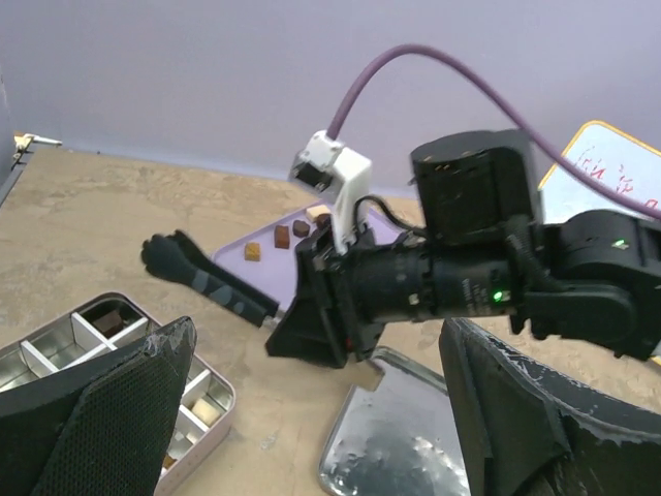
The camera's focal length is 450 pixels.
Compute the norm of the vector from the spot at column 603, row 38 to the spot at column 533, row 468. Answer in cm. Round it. That's roughly 81 cm.
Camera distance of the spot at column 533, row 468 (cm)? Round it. 9 cm from the camera.
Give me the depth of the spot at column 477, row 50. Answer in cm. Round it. Depth: 68 cm.
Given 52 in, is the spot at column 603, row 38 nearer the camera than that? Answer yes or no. Yes
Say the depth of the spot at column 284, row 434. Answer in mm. About 451 mm.
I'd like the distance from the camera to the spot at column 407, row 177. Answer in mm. I'd estimate 828 mm.
